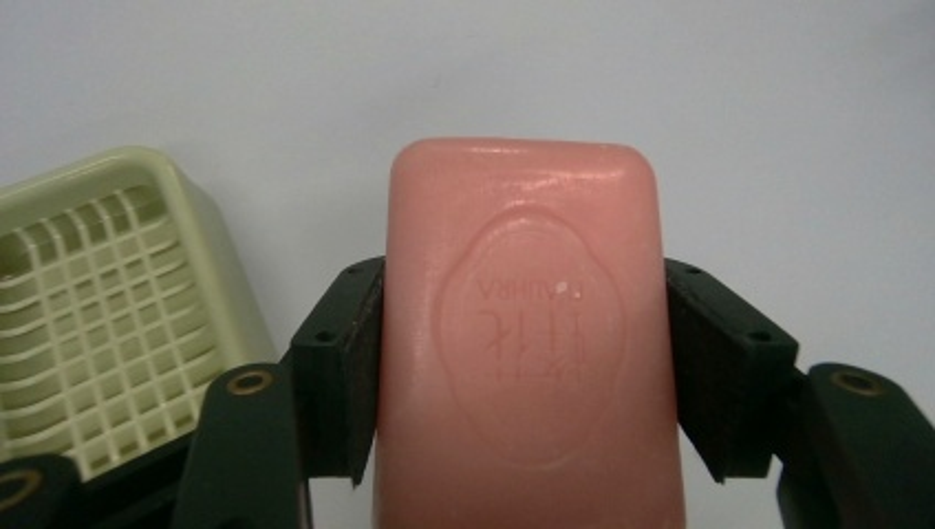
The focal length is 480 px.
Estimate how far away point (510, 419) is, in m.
0.077
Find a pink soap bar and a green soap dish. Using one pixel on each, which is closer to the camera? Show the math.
Pink soap bar: pixel (528, 437), depth ≈ 7.6 cm
Green soap dish: pixel (131, 320), depth ≈ 16.5 cm
Depths: 7.6 < 16.5
Answer: pink soap bar
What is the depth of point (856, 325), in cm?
19.4
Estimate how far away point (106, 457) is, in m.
0.149
